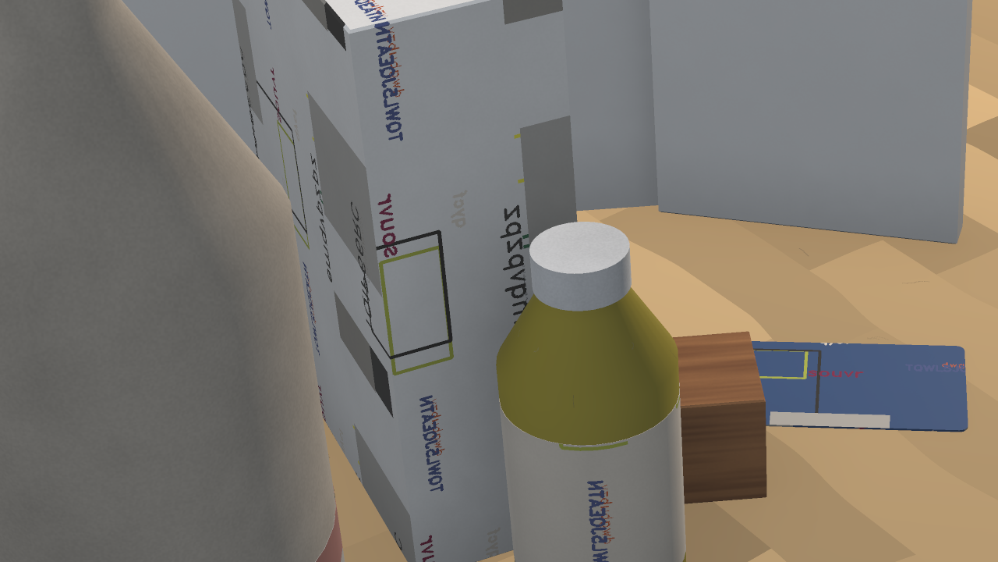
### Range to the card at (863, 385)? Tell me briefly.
Approximately 78 centimetres.

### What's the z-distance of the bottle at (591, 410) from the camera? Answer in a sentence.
It's 63 centimetres away.

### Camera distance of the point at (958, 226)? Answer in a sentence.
I'd estimate 85 centimetres.

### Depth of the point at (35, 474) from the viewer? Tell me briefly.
43 centimetres or so.

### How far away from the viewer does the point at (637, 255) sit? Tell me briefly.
Roughly 87 centimetres from the viewpoint.

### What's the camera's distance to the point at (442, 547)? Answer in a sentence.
It's about 70 centimetres away.

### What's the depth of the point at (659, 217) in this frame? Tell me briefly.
Approximately 90 centimetres.

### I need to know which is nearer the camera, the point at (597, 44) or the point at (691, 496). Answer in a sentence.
The point at (691, 496) is the nearer one.

